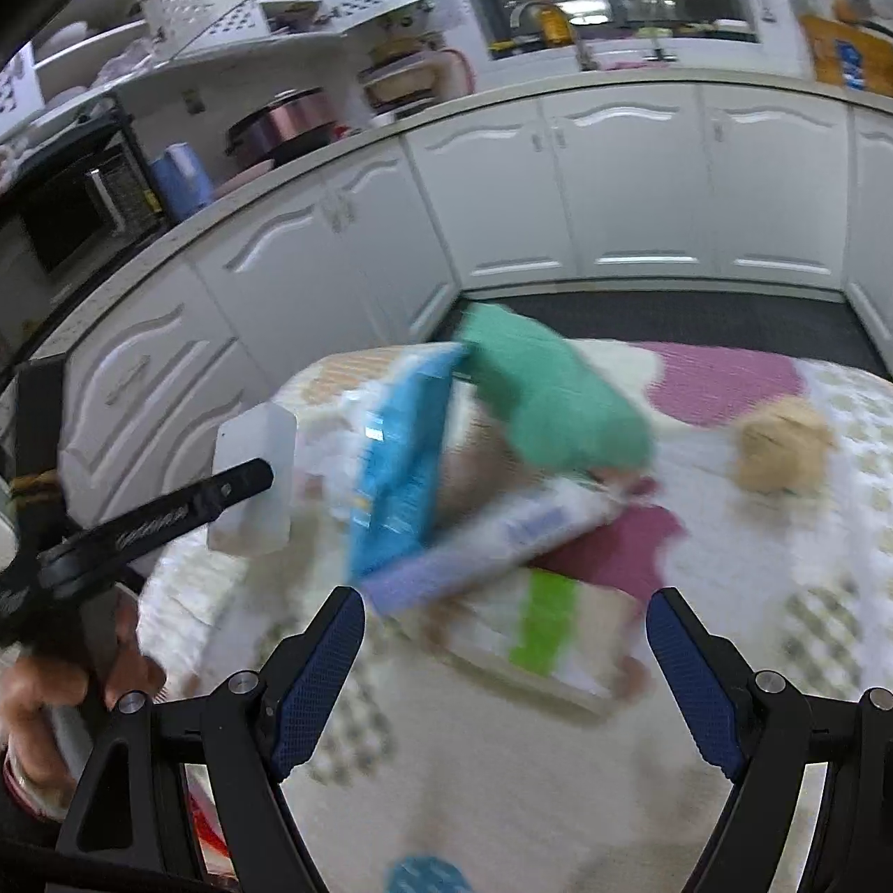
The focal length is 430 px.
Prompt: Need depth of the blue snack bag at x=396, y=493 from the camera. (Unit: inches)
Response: Approximately 7.3 in.

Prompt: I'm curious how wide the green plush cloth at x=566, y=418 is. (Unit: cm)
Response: Around 5.5 cm, I'd say.

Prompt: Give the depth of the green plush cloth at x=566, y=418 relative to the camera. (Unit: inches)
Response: Approximately 7.9 in.

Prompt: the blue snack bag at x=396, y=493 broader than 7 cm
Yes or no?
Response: No

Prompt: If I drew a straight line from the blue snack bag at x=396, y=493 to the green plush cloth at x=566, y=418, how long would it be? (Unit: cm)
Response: It comes to 8.6 cm.

